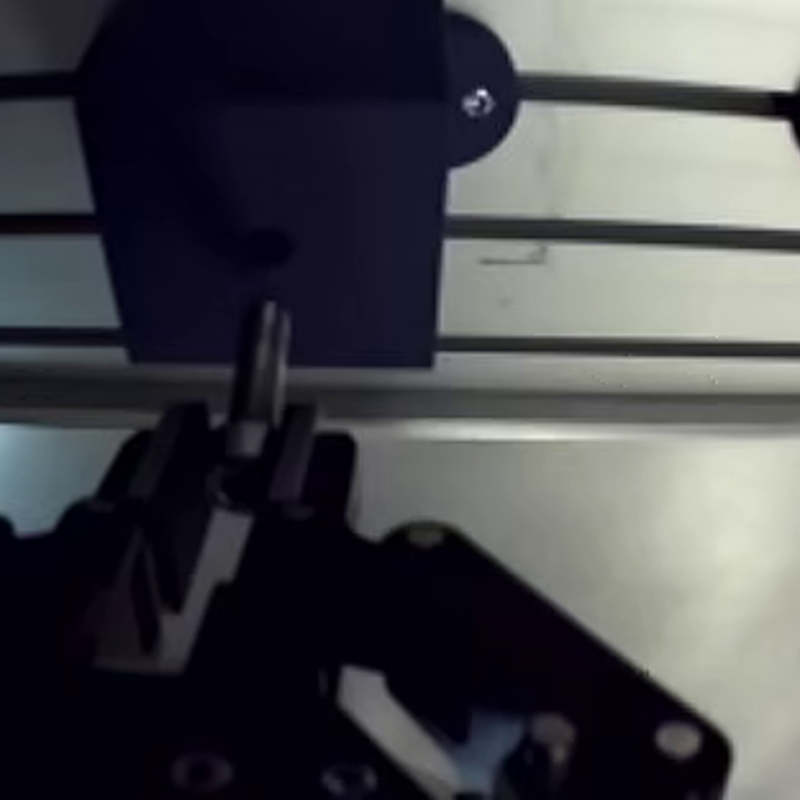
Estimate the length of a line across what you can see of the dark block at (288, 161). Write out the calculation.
Real size ≈ 7.6 cm
Edges: (85, 161), (460, 161)
Size in the image = 460 − 85 = 375 px
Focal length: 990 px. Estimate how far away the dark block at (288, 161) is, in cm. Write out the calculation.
Depth = focal length × real size / size in the image = 990 × 7.6 / 375 = 20.1 cm
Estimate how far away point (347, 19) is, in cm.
20.6
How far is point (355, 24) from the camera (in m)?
0.205
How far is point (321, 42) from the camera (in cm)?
19.9
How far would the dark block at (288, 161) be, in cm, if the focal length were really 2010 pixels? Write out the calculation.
Depth = focal length × real size / size in the image = 2010 × 7.6 / 375 = 40.7 cm
